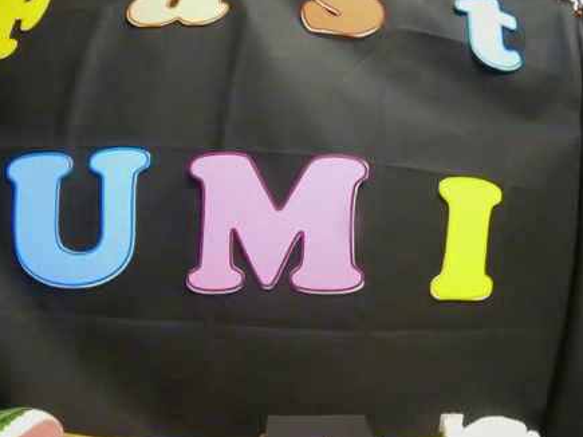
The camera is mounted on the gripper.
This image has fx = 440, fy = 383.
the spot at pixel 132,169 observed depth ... 840 millimeters
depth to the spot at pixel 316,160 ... 873 millimeters
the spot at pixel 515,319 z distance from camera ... 902 millimeters
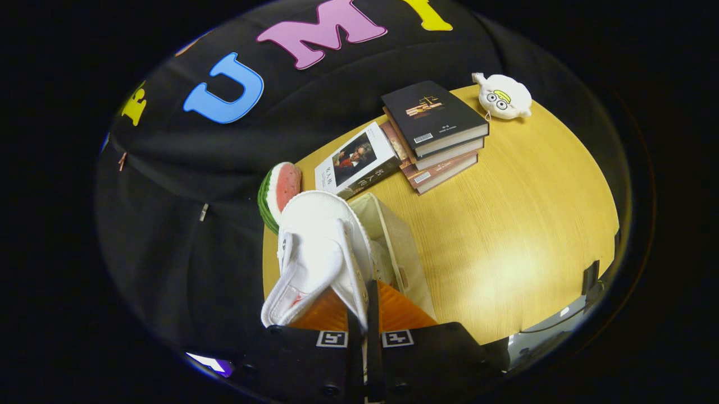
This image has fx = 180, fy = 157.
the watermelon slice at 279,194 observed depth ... 499 millimeters
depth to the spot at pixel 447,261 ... 320 millimeters
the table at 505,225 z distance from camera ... 278 millimeters
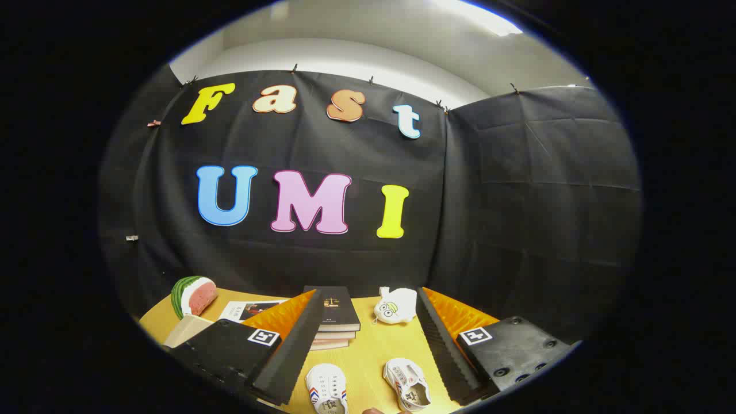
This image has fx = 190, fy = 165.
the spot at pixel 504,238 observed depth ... 762 millimeters
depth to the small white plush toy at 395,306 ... 578 millimeters
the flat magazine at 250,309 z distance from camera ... 459 millimeters
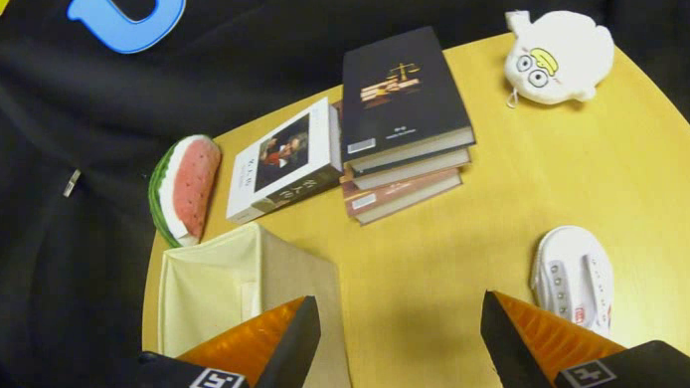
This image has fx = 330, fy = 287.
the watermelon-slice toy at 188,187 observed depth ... 628 millimeters
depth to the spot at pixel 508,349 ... 99 millimeters
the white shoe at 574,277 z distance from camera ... 242 millimeters
